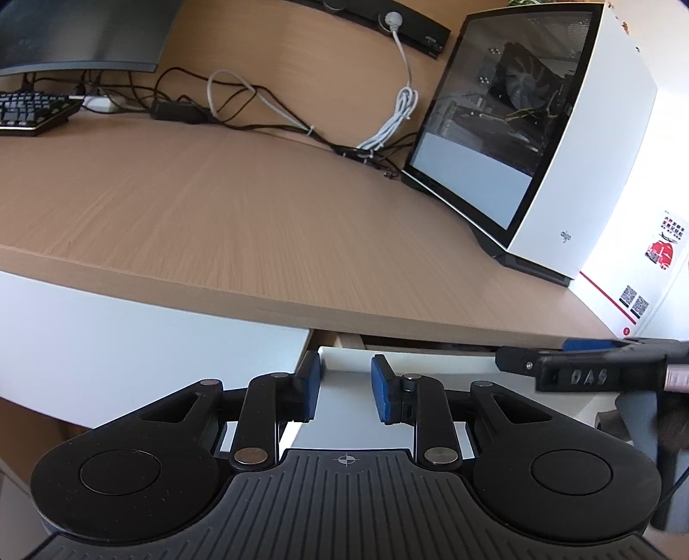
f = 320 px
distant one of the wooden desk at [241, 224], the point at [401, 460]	The wooden desk at [241, 224]
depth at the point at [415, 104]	56.8 cm
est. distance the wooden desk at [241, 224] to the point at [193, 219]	3.4 cm
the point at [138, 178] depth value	21.5 cm
